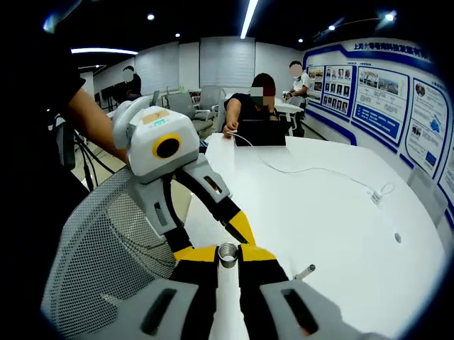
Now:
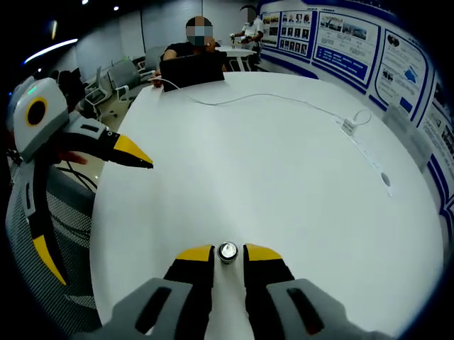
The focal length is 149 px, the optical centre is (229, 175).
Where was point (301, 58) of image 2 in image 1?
[342, 116]
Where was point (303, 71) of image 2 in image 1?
[343, 131]
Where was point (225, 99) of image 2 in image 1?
[289, 168]
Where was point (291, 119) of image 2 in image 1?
[336, 192]
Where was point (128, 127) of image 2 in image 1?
hidden
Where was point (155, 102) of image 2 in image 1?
[231, 154]
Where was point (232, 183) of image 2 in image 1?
[299, 236]
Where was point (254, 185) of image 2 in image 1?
[312, 239]
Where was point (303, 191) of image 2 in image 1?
[339, 245]
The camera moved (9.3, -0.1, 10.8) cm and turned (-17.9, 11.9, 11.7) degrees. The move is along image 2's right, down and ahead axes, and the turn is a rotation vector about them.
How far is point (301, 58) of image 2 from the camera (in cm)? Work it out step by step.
In image 1: (342, 116)
Lens distortion: too large to triangulate
Depth by eye ≈ 192.5 cm
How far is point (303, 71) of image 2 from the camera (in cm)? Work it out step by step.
In image 1: (343, 131)
Lens distortion: too large to triangulate
Depth by eye ≈ 207.3 cm
